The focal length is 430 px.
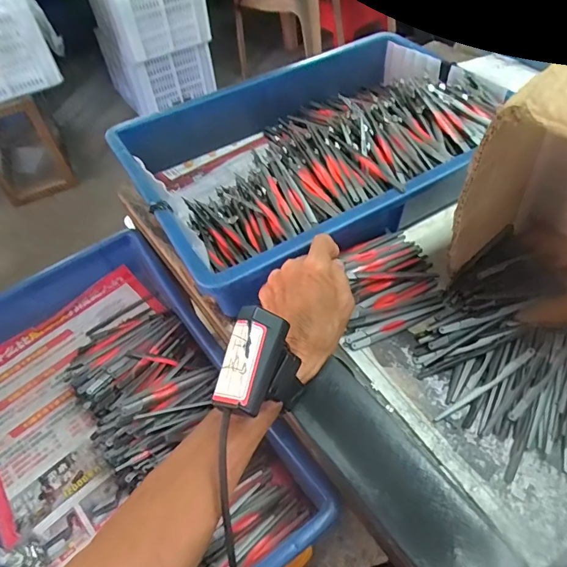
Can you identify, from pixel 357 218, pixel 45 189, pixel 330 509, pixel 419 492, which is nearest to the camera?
pixel 419 492

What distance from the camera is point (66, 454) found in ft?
1.508

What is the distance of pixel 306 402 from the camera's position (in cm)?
35.1

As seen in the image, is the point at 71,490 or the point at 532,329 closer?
the point at 532,329

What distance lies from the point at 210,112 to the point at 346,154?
7.66 inches

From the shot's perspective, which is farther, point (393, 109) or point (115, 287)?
point (115, 287)

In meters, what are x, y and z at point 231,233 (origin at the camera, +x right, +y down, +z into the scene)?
(-0.050, -0.048, 0.419)

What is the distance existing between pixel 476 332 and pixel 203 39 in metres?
1.575

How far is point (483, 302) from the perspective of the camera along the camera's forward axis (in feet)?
1.255

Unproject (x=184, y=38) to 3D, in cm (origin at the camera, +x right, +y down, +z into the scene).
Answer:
(-35.2, -87.1, 153.8)

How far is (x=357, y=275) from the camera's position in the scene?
15.90 inches

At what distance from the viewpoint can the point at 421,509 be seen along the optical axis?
301 mm

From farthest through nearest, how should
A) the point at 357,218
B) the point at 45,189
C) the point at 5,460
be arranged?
the point at 45,189 > the point at 5,460 > the point at 357,218

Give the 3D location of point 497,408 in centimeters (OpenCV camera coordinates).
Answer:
(17.1, 10.0, 34.6)

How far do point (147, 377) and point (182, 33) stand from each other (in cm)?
145.0

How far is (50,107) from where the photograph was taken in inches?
63.46

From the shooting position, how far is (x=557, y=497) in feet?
1.015

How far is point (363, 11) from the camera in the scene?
1746 mm

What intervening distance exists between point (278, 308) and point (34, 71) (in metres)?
1.338

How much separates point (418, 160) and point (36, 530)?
520 millimetres

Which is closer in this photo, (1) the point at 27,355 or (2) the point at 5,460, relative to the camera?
(2) the point at 5,460

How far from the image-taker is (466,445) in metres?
0.337

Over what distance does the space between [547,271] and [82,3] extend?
6.357 ft
